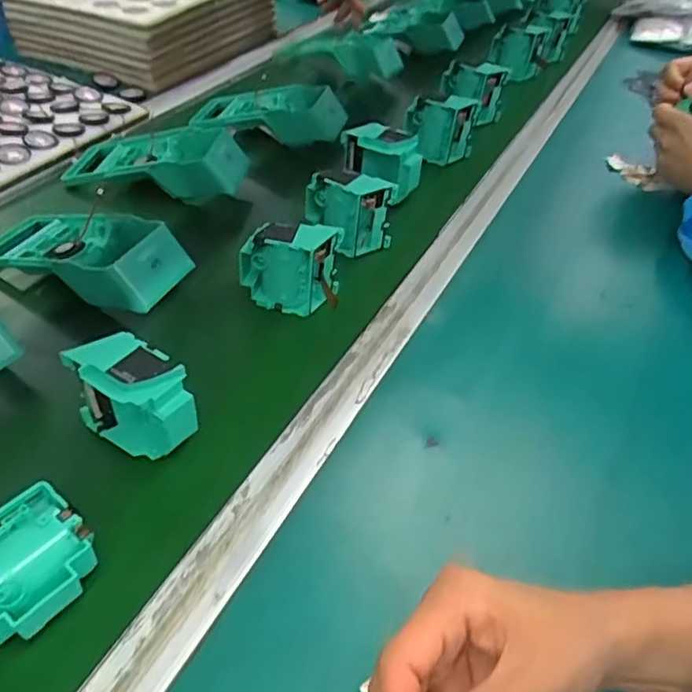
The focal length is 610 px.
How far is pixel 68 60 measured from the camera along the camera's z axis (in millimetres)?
852

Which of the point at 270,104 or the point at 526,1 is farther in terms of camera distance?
the point at 526,1

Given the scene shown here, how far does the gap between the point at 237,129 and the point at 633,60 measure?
28.71 inches

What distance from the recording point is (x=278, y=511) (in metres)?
0.402

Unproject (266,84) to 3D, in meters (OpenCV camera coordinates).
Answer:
(-0.102, -0.339, 0.794)

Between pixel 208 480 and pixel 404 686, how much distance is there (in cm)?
23.7

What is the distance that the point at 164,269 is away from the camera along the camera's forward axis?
0.521 m

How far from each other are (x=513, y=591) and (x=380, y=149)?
1.597ft

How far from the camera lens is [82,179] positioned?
0.646m

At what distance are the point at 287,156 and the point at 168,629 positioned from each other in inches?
22.51

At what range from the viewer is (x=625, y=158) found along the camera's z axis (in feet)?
2.592

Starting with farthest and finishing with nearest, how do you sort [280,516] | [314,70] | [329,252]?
1. [314,70]
2. [329,252]
3. [280,516]

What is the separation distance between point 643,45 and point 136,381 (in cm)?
118.1

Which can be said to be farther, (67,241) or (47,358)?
(67,241)

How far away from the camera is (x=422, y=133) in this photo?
74.4cm

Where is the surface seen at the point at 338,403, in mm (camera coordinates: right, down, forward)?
(-6, 44, 466)

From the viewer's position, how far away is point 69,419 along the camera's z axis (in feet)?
1.451

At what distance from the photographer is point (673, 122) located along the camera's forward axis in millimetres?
678

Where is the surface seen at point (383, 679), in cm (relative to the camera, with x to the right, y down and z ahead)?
(1.5, 13.0, 23.8)

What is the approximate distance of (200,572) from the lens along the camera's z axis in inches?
14.42

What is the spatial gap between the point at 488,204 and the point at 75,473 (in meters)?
0.522

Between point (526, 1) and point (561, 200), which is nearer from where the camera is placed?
point (561, 200)

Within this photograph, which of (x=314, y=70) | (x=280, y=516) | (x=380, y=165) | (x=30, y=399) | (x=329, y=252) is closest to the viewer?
(x=280, y=516)
